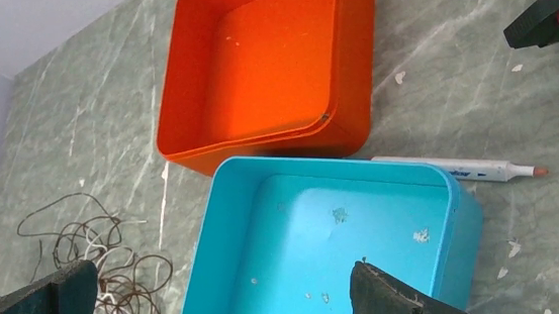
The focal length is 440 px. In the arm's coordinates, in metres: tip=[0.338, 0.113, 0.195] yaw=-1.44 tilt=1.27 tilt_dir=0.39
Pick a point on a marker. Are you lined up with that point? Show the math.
Marker: at (494, 171)
Going straight down, the gripper lands at: (414, 311)
Offset right in the image ≈ 0.062 m
Offset up in the image ≈ 0.078 m
Image right, in the arm's axes = (cos(yaw), sin(yaw)) = (cos(-1.44), sin(-1.44)) = (0.130, -0.991)
Image up, in the arm's axes = (-sin(yaw), cos(yaw)) = (0.991, 0.130)
Move = offset right × image right + offset up × image up = 0.062 × (0.130, -0.991) + 0.078 × (0.991, 0.130) = (0.085, -0.051) m
Goal = tip + move = (0.338, 0.113) + (0.085, -0.051) = (0.423, 0.062) m
Distance to move = √(0.085² + (-0.051)²) = 0.099 m
Lined up (within 0.02 m)? 0.099 ≥ 0.02, so no
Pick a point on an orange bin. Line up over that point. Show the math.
Orange bin: at (268, 88)
Going straight down, the gripper lands at: (414, 311)
Offset right in the image ≈ -0.106 m
Offset up in the image ≈ 0.210 m
Image right, in the arm's axes = (cos(yaw), sin(yaw)) = (cos(-1.44), sin(-1.44)) = (0.130, -0.991)
Image up, in the arm's axes = (-sin(yaw), cos(yaw)) = (0.991, 0.130)
Move = offset right × image right + offset up × image up = -0.106 × (0.130, -0.991) + 0.210 × (0.991, 0.130) = (0.194, 0.132) m
Goal = tip + move = (0.338, 0.113) + (0.194, 0.132) = (0.532, 0.245) m
Distance to move = √(0.194² + 0.132²) = 0.235 m
Lined up before the move (within 0.02 m)? 0.235 ≥ 0.02, so no
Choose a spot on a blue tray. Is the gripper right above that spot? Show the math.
Blue tray: at (304, 214)
Going straight down, the gripper lands at: (414, 311)
Offset right in the image ≈ -0.076 m
Offset up in the image ≈ 0.082 m
Image right, in the arm's axes = (cos(yaw), sin(yaw)) = (cos(-1.44), sin(-1.44)) = (0.130, -0.991)
Image up, in the arm's axes = (-sin(yaw), cos(yaw)) = (0.991, 0.130)
Move = offset right × image right + offset up × image up = -0.076 × (0.130, -0.991) + 0.082 × (0.991, 0.130) = (0.071, 0.086) m
Goal = tip + move = (0.338, 0.113) + (0.071, 0.086) = (0.409, 0.199) m
Distance to move = √(0.071² + 0.086²) = 0.112 m
Lined up (within 0.02 m)? 0.112 ≥ 0.02, so no
